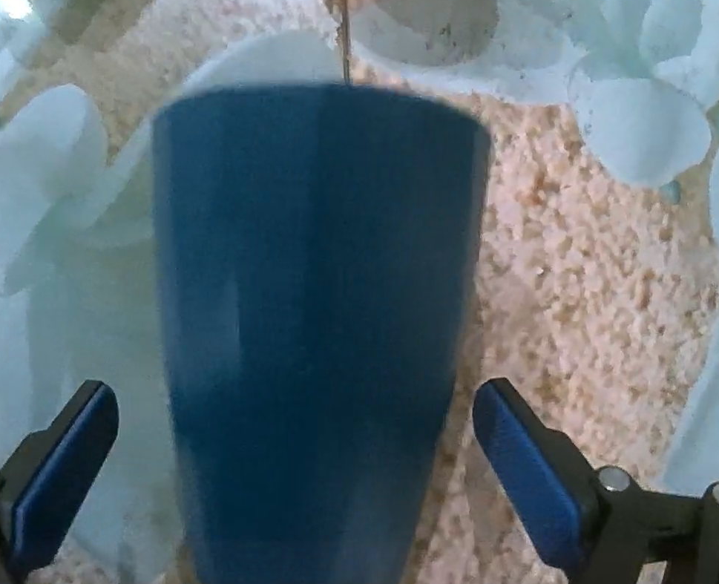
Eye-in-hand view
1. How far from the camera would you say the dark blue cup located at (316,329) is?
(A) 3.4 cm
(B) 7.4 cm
(B)
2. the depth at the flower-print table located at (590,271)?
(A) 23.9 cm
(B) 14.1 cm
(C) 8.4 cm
(B)
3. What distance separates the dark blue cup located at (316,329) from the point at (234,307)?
1.4 cm.
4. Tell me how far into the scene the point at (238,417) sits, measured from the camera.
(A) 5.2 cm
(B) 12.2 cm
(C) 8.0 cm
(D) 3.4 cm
(C)
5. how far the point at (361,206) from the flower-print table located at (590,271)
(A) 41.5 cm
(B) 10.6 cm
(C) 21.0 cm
(B)
